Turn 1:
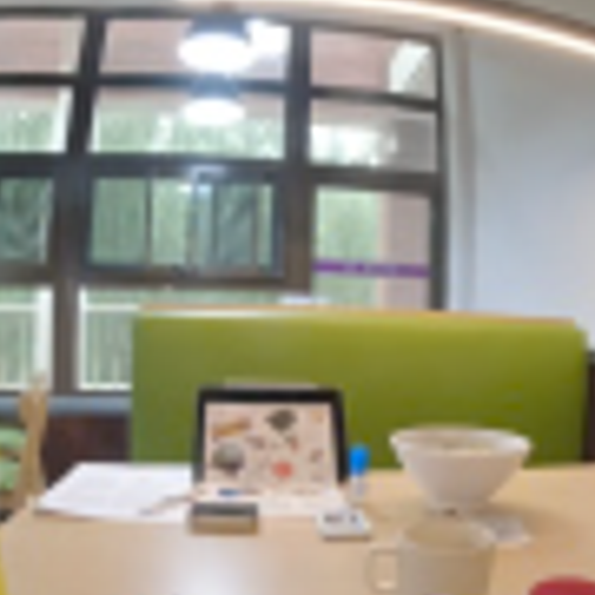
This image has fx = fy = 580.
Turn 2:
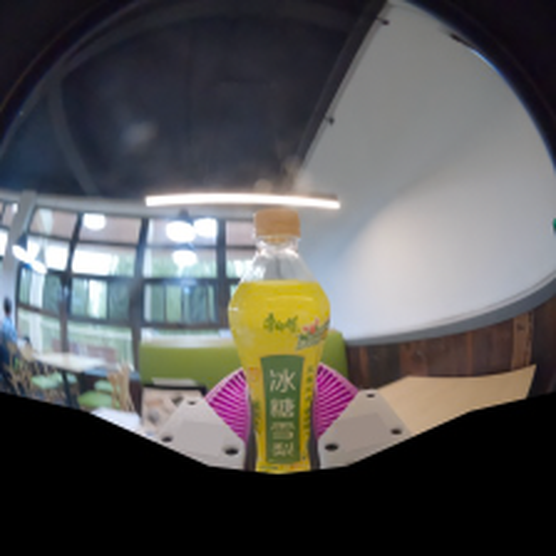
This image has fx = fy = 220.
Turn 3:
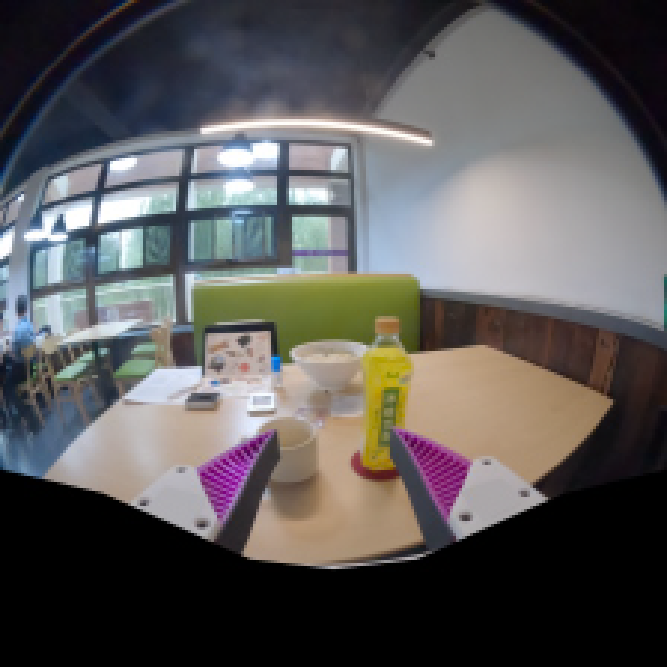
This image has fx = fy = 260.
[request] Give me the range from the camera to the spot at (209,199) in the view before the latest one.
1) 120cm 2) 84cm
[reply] 1
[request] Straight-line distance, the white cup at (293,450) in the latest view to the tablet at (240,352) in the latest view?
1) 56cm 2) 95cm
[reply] 1
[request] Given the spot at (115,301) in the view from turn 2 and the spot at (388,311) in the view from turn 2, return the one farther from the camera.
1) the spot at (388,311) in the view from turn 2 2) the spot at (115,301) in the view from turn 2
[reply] 2
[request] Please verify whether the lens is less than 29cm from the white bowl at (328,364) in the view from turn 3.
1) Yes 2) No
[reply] 2
